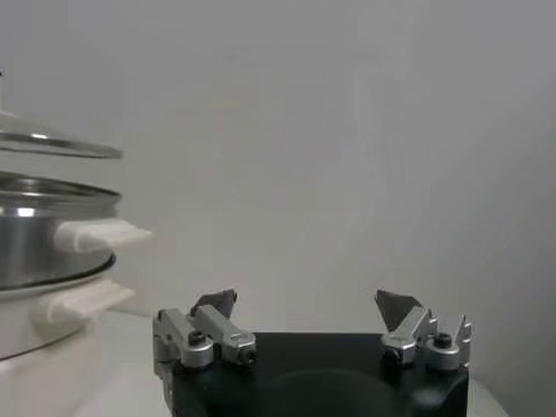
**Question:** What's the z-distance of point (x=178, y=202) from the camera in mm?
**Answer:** 651

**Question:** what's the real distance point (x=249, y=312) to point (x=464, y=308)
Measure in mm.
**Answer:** 363

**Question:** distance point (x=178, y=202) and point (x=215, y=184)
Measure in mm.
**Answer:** 74

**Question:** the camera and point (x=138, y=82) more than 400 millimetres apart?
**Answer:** yes

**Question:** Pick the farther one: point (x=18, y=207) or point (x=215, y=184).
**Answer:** point (x=215, y=184)

